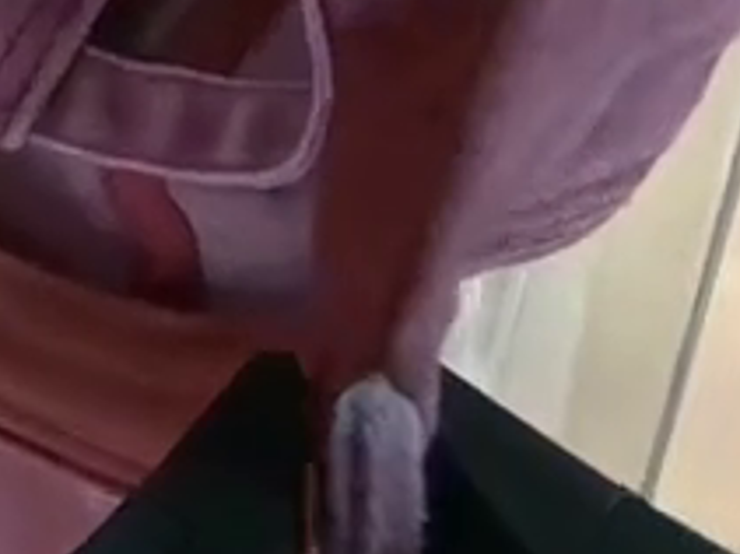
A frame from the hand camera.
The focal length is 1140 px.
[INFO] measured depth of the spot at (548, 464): 0.08m
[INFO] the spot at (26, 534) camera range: 0.15m
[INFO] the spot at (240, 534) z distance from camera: 0.07m
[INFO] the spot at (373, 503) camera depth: 0.08m
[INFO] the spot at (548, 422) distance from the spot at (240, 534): 0.19m
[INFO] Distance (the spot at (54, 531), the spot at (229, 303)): 0.04m
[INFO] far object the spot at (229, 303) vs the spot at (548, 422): The spot at (548, 422)
